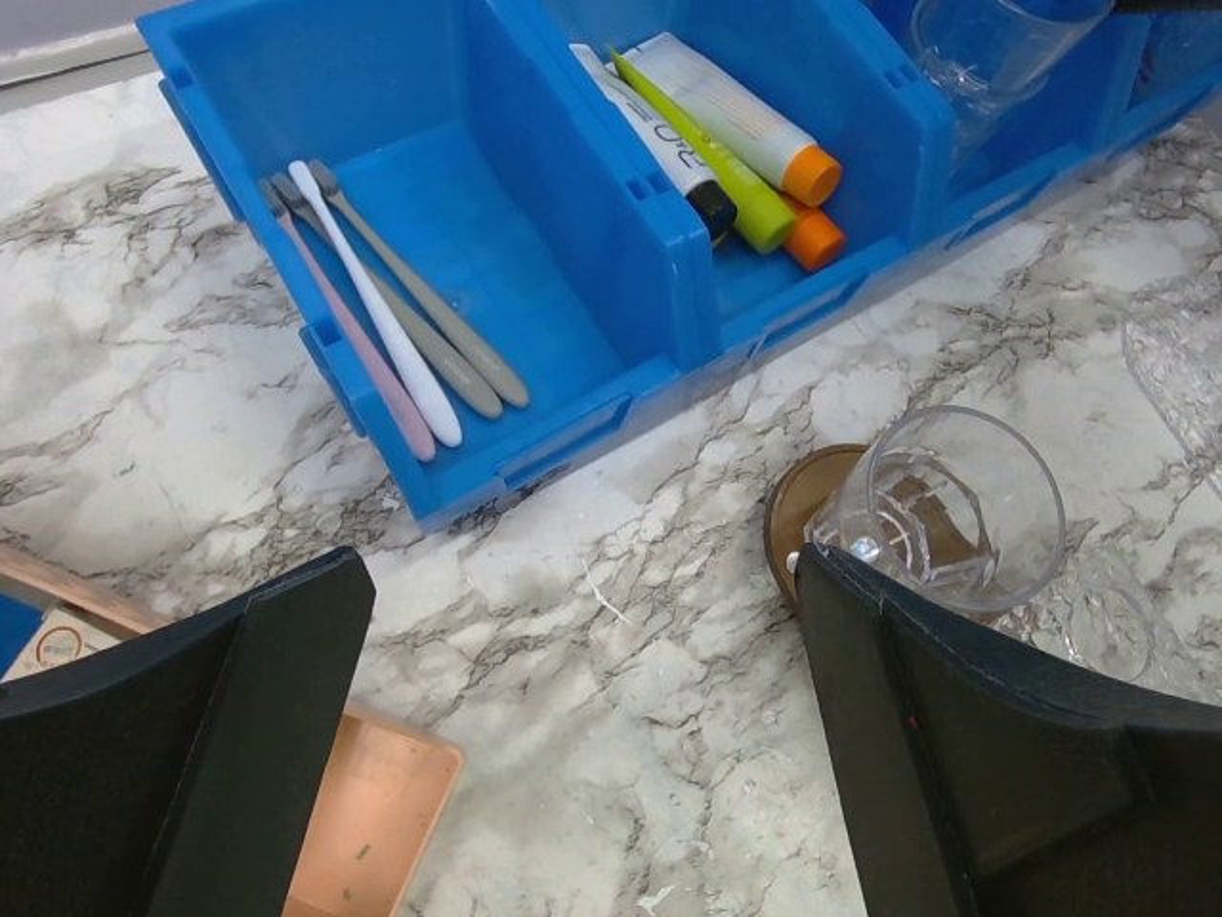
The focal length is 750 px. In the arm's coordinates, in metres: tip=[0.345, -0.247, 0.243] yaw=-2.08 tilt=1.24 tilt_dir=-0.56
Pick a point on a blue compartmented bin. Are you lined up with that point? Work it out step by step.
Blue compartmented bin: at (461, 125)
Where the gripper would land, going straight down: (534, 674)
Gap right in the image ≈ -0.055 m
Gap up in the image ≈ 0.313 m
Image right, in the arm's axes = (cos(yaw), sin(yaw)) = (cos(-2.08), sin(-2.08)) = (-0.487, -0.873)
Image up, in the arm's axes = (-sin(yaw), cos(yaw)) = (0.873, -0.487)
Move = gap right × image right + gap up × image up = -0.055 × (-0.487, -0.873) + 0.313 × (0.873, -0.487) = (0.300, -0.104) m
New position = tip + move = (0.345, -0.247) + (0.300, -0.104) = (0.645, -0.351) m
Length of the move = √(0.300² + (-0.104)²) = 0.318 m
Lined up (within 0.02 m)? 0.318 ≥ 0.02, so no
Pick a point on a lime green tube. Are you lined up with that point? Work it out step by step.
Lime green tube: at (766, 220)
Where the gripper would land, going straight down: (534, 674)
Gap right in the image ≈ 0.117 m
Gap up in the image ≈ 0.237 m
Image right, in the arm's axes = (cos(yaw), sin(yaw)) = (cos(-2.08), sin(-2.08)) = (-0.487, -0.873)
Image up, in the arm's axes = (-sin(yaw), cos(yaw)) = (0.873, -0.487)
Move = gap right × image right + gap up × image up = 0.117 × (-0.487, -0.873) + 0.237 × (0.873, -0.487) = (0.150, -0.218) m
New position = tip + move = (0.345, -0.247) + (0.150, -0.218) = (0.495, -0.465) m
Length of the move = √(0.150² + (-0.218)²) = 0.265 m
Lined up (within 0.02 m)? 0.265 ≥ 0.02, so no
